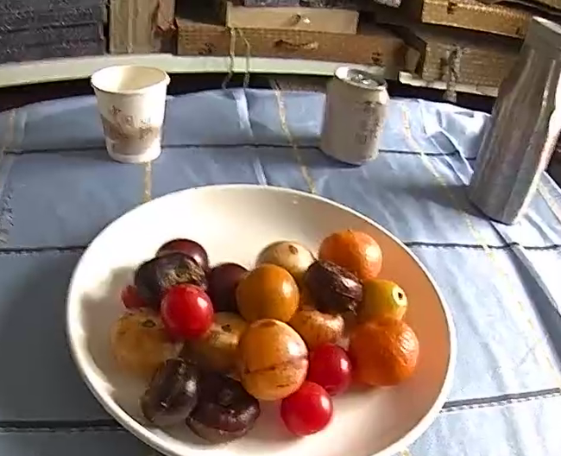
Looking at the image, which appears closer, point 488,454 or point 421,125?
point 488,454

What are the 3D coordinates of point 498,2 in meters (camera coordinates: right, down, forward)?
(0.623, -0.635, 1.294)

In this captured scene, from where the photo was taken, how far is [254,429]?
0.29 meters

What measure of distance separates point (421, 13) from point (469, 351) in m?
1.11

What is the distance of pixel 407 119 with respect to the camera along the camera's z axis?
65.9 cm

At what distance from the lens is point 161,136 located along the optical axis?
0.56m

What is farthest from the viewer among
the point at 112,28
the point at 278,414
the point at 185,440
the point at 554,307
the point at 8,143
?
the point at 112,28

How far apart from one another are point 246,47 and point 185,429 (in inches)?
47.45

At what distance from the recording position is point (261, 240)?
1.402 feet

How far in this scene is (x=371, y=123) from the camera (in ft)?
1.75

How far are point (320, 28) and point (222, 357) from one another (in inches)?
48.48

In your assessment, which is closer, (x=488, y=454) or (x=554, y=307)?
(x=488, y=454)

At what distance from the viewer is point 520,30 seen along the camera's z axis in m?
1.34

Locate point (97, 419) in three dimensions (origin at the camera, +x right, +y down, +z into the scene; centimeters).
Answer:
(-10.8, 11.3, 28.8)

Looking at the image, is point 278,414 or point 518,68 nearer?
point 278,414

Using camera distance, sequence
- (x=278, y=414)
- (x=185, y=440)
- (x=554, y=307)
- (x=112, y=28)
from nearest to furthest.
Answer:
(x=185, y=440)
(x=278, y=414)
(x=554, y=307)
(x=112, y=28)

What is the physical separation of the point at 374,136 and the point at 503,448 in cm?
33.4

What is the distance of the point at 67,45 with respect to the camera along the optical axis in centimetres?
124.2

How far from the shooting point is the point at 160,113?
0.50 metres

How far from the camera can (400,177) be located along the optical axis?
56.5 cm

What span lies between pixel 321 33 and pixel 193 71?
1.165 ft

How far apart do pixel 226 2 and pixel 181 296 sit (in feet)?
3.81

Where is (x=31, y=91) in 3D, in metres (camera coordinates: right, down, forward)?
(-0.641, -0.390, 1.289)
